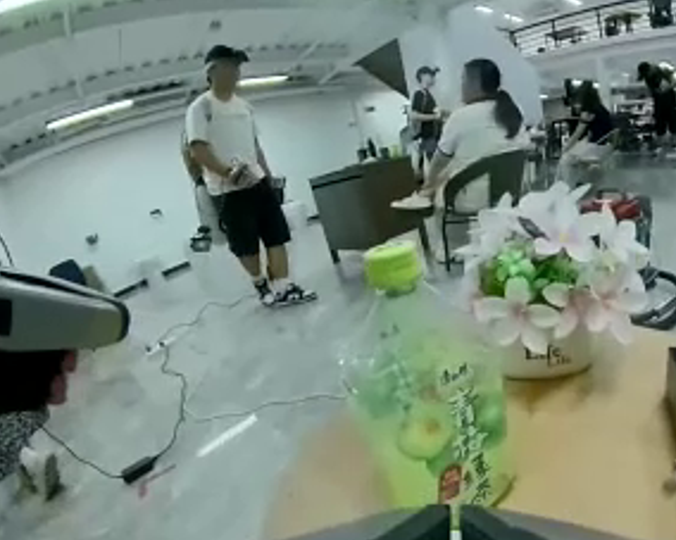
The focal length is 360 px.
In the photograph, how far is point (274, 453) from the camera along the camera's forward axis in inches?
43.26

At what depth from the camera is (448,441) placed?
18.6 cm

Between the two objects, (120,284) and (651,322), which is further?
(120,284)

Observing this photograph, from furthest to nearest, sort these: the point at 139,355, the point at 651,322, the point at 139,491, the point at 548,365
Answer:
the point at 139,355 → the point at 139,491 → the point at 651,322 → the point at 548,365

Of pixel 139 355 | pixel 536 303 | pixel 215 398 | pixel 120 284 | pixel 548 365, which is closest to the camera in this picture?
pixel 536 303

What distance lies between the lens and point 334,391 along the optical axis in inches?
52.05

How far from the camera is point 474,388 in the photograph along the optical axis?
0.186 meters

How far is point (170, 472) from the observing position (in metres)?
1.177

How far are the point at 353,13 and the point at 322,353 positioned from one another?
468.5cm

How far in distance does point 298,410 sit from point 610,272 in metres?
1.217

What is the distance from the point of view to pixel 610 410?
0.833 ft

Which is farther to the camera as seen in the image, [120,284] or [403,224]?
[120,284]

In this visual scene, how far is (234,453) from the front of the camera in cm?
116.9

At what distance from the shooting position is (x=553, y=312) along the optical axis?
26.3 centimetres

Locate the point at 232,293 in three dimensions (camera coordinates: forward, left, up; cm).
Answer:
(339.7, 96.8, -20.1)

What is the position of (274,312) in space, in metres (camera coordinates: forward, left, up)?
(2.472, 0.424, -0.278)

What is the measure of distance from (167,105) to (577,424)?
677.5cm

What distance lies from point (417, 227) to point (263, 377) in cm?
165.4

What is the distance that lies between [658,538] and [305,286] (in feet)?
8.998

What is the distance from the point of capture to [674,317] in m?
0.923

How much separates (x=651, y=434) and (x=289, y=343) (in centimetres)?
177.4

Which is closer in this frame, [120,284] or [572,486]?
[572,486]

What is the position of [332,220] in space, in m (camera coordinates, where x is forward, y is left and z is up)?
(3.035, 0.054, 0.408)
